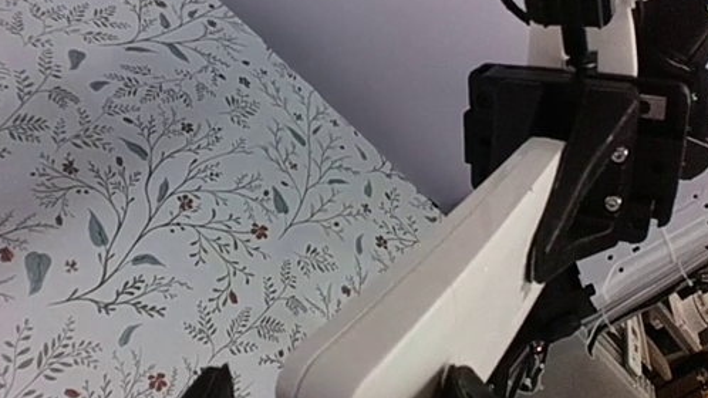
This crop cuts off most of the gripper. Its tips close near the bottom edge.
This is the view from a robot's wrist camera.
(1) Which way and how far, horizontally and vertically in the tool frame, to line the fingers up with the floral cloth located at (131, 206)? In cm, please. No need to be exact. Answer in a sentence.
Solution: The gripper should go 17 cm left and 12 cm down.
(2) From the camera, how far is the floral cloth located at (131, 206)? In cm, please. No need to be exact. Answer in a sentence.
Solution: It's roughly 37 cm from the lens.
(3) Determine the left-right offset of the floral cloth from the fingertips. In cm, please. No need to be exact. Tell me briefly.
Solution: From here, 17 cm left.
